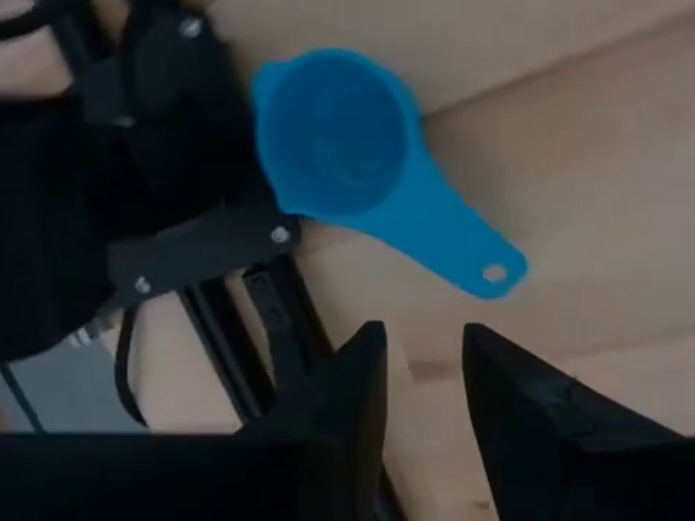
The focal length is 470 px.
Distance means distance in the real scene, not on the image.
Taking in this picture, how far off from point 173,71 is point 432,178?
14.3 centimetres

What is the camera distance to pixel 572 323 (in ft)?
0.746

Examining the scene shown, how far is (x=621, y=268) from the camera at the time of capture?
0.687ft

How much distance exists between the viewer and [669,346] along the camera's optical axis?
0.693 feet

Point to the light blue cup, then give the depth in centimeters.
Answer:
[343, 138], 21.7 centimeters

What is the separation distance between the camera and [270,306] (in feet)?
0.906

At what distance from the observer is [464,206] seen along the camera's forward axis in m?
0.198

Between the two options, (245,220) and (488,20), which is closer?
(488,20)

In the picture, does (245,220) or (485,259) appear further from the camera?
(245,220)

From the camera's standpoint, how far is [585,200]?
8.15 inches

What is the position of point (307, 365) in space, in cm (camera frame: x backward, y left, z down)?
(-27.3, 2.2, 6.1)

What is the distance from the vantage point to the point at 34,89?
0.315m

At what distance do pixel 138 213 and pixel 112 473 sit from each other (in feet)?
0.618

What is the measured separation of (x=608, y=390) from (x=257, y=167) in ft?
0.701

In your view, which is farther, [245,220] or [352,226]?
[245,220]

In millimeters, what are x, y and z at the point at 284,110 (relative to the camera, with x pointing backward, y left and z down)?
(-211, 27, -66)

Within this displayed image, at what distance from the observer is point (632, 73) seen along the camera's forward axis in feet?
0.604

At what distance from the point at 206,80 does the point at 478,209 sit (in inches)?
5.85
